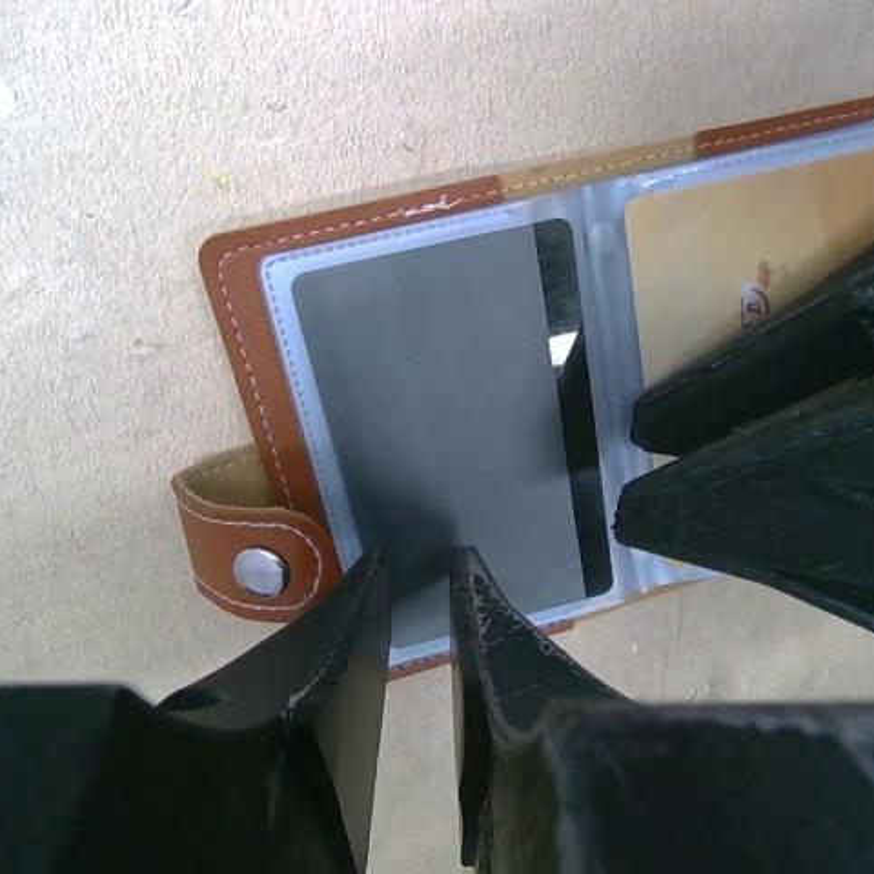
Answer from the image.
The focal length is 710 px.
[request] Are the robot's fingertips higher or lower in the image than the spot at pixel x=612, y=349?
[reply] Lower.
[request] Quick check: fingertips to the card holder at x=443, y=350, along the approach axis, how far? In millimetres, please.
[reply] 29 mm.
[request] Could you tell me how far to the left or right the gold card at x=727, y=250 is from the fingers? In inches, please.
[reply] Right 2.6 in.
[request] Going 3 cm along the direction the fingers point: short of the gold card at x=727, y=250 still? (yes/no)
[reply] Yes.
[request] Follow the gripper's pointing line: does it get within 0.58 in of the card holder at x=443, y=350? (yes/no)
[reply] No.
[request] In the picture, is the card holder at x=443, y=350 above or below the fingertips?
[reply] Above.
